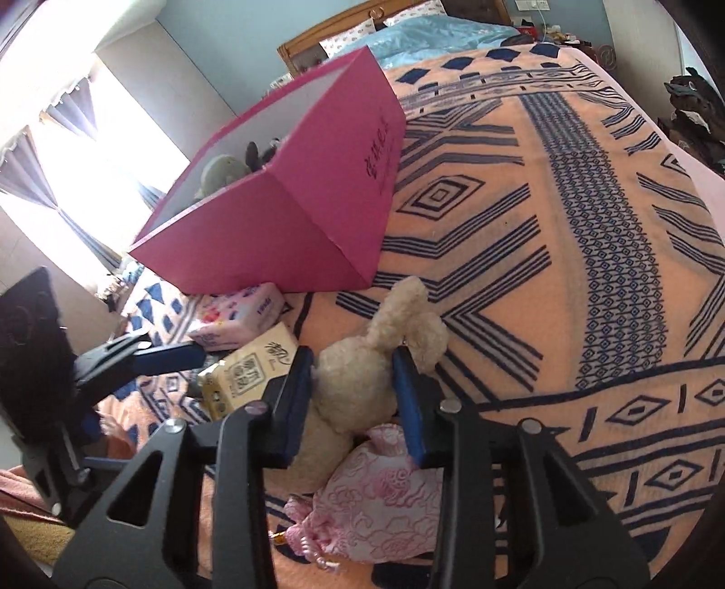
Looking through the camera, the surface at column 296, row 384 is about 90 mm away.
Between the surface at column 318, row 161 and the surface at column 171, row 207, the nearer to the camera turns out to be the surface at column 318, row 161.
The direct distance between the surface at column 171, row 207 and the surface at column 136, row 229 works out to 2416 mm.
